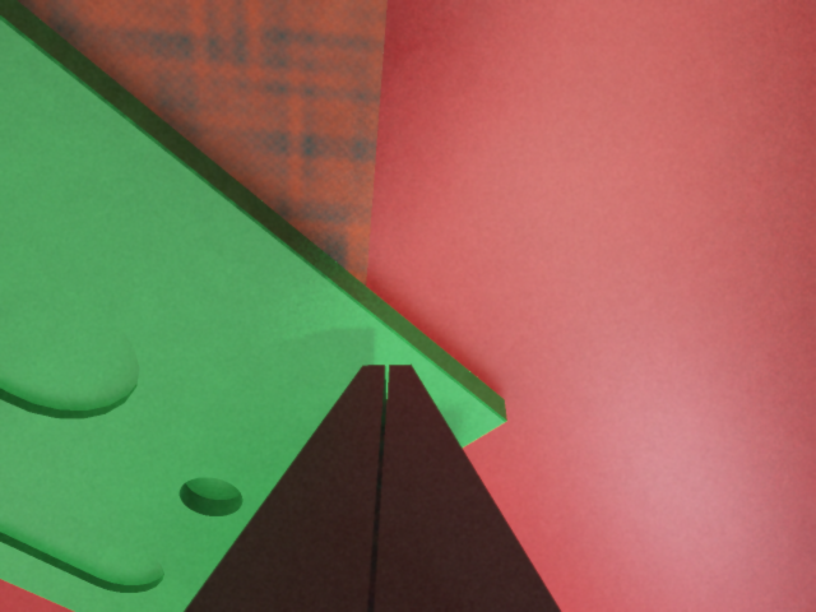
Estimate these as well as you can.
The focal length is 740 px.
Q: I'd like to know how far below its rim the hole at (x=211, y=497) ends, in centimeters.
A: ~0.6 cm
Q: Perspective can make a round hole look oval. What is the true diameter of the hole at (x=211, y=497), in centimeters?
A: ~1.9 cm
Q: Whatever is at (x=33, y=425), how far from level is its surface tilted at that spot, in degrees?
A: ~0 degrees
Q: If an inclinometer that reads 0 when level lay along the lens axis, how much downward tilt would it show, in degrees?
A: ~52 degrees
